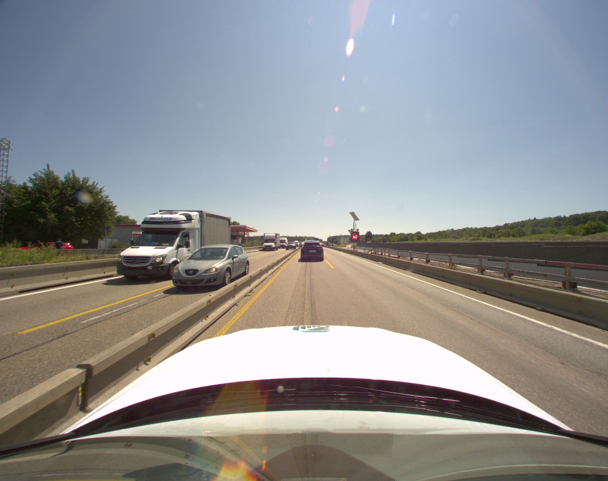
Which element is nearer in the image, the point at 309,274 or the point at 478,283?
the point at 478,283

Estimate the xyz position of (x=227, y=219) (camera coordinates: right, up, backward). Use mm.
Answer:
(-5505, 1333, -15557)

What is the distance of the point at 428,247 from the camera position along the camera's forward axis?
71.1 m

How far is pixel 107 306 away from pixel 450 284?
10.2 meters

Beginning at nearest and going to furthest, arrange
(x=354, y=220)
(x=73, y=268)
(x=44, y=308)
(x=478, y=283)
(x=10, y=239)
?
(x=44, y=308), (x=478, y=283), (x=73, y=268), (x=10, y=239), (x=354, y=220)

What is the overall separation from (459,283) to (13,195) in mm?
41429

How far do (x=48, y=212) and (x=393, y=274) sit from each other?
1293 inches

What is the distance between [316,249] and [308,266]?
3.22 meters

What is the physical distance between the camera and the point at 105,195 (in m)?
26.7

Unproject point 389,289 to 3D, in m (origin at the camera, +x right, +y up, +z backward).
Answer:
(2.53, -1.53, -7.05)

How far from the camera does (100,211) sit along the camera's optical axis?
2692cm

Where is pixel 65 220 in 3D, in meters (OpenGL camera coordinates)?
(-25.76, 1.96, -24.14)

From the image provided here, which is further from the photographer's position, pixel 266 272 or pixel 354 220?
pixel 354 220

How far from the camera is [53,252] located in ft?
57.2

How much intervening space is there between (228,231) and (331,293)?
11338 millimetres

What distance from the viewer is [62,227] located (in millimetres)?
24183

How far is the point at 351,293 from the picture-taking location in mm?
6442

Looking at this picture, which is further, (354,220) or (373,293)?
(354,220)

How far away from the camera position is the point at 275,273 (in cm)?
1113

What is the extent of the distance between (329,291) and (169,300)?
4.40m

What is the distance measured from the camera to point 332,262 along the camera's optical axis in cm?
1581

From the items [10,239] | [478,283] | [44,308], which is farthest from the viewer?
[10,239]

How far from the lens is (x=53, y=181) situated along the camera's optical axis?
959 inches
